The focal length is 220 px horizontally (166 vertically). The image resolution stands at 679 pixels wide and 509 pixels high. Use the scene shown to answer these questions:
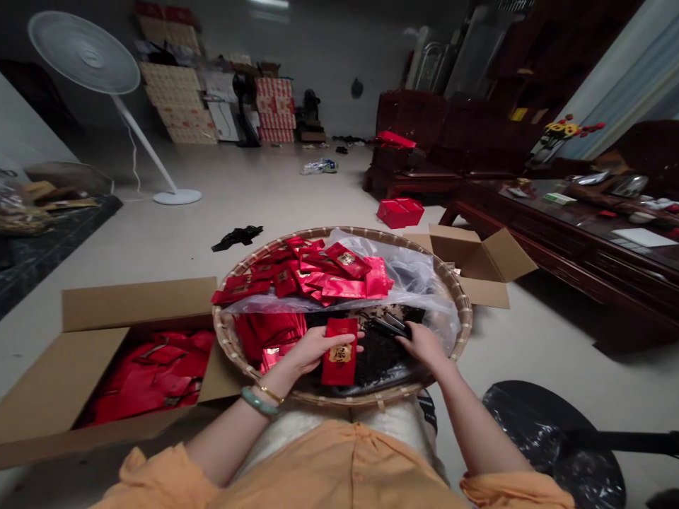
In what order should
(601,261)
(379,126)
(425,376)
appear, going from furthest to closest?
(379,126)
(601,261)
(425,376)

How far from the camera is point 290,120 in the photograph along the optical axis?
12.910 ft

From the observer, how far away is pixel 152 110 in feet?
10.161

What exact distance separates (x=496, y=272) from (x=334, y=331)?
939mm

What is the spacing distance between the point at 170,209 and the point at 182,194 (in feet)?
0.716

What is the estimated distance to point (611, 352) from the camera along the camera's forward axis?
38.78 inches

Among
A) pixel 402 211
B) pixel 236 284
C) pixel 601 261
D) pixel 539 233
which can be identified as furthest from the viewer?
pixel 402 211

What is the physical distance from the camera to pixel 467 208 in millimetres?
1393

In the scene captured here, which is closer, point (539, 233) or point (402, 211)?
point (539, 233)

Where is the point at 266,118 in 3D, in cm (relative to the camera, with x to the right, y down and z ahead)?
(-129.5, -327.3, 408.0)

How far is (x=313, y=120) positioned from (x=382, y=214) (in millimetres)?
4293

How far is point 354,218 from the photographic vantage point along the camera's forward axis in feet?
5.939

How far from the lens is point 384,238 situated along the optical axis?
0.811 metres

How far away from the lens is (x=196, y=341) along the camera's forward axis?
0.761m

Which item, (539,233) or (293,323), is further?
(539,233)

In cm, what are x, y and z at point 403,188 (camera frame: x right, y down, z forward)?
(57.6, -77.9, 191.1)

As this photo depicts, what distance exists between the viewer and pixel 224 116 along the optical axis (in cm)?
369.8

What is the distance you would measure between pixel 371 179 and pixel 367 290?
6.684 ft

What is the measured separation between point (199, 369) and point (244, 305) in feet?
1.235

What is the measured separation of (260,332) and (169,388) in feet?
1.291

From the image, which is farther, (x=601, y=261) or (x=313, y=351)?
(x=601, y=261)

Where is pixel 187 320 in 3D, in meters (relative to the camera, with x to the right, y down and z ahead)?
(-0.524, 0.302, 0.807)

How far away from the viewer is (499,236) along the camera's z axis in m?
1.038
